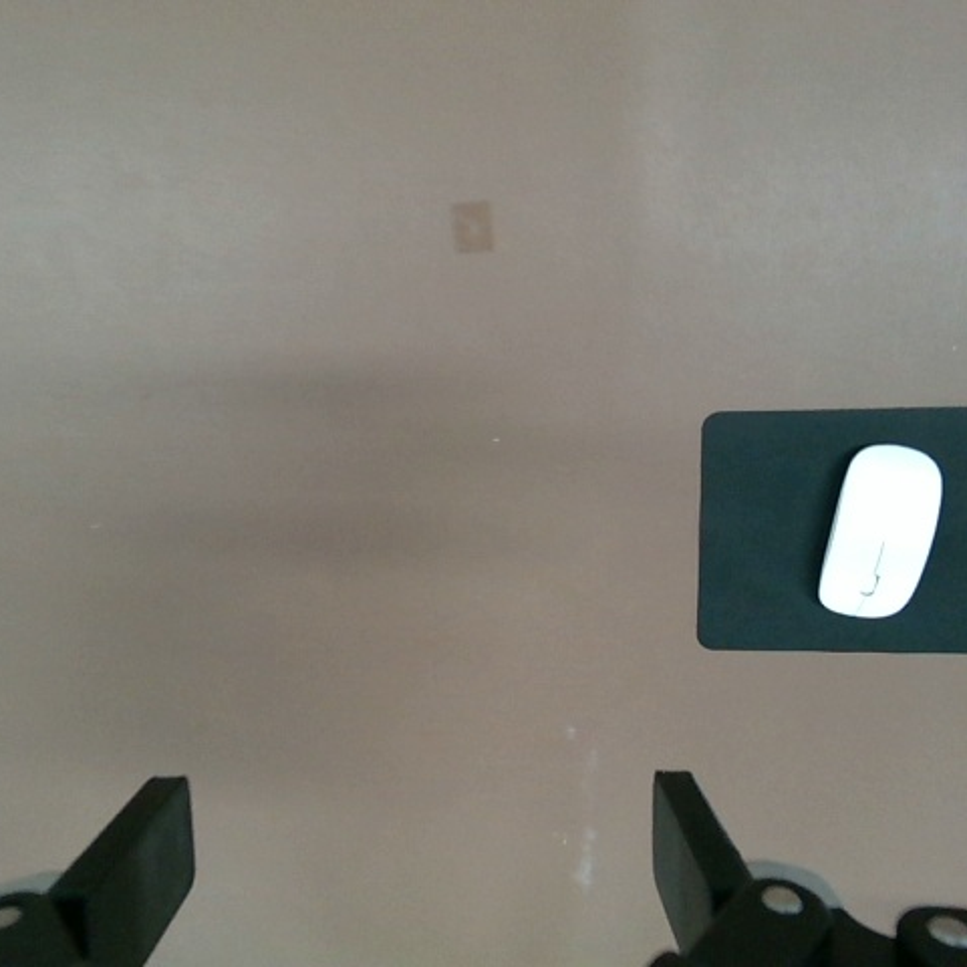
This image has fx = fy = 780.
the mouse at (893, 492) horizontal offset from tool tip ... 264 mm to the right
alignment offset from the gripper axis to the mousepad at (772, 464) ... 198 mm to the right, 51 mm up
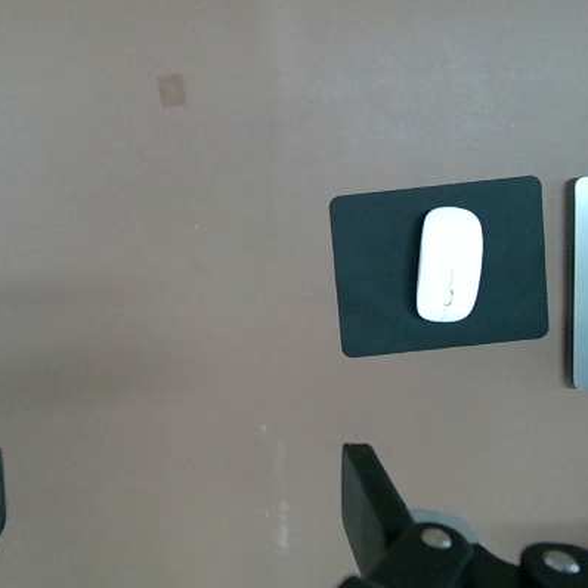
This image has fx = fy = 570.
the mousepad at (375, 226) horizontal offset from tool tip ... 171 mm to the right
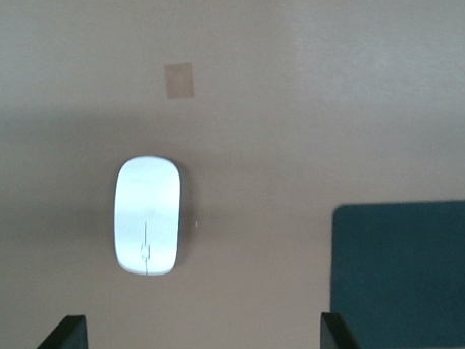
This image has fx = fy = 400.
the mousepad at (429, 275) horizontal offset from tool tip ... 213 mm to the right
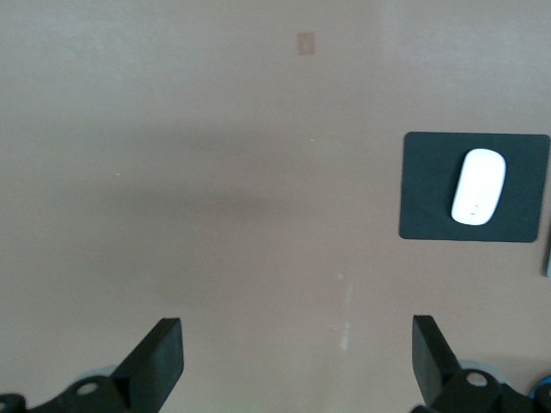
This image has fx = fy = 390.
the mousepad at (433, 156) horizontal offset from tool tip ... 168 mm to the right
